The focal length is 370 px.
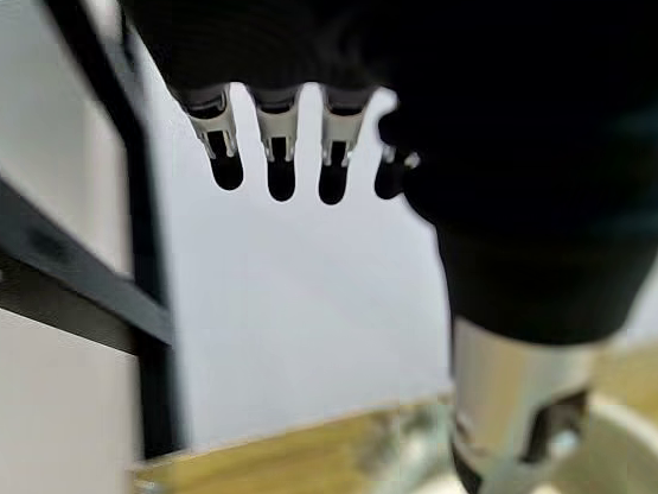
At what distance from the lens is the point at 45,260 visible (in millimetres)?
87

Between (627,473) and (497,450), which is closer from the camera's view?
(497,450)

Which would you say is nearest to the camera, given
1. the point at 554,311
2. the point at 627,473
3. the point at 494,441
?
the point at 554,311

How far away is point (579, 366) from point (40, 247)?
117 millimetres

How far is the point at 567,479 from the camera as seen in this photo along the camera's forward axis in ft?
0.538

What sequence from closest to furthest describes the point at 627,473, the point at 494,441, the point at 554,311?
the point at 554,311
the point at 494,441
the point at 627,473

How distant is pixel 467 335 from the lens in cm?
7.3

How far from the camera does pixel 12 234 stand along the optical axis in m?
0.078

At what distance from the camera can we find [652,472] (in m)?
0.137

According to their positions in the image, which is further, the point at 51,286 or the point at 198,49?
the point at 51,286

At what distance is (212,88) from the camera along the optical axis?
0.079 m

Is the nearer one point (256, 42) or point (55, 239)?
point (256, 42)

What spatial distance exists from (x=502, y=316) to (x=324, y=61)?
5.5cm

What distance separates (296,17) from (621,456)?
0.196 metres

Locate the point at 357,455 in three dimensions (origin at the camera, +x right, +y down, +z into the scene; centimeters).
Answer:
(1.4, 10.6, 18.6)

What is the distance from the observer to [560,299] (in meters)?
0.059

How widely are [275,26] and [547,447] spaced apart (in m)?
0.094

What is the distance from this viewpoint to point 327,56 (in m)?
0.066

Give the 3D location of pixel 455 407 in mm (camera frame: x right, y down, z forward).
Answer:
(30, 39, 88)

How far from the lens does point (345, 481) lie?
180 mm

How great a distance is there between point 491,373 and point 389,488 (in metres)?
0.136

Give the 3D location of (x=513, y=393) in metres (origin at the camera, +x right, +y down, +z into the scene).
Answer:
(0.037, 0.029, 0.072)
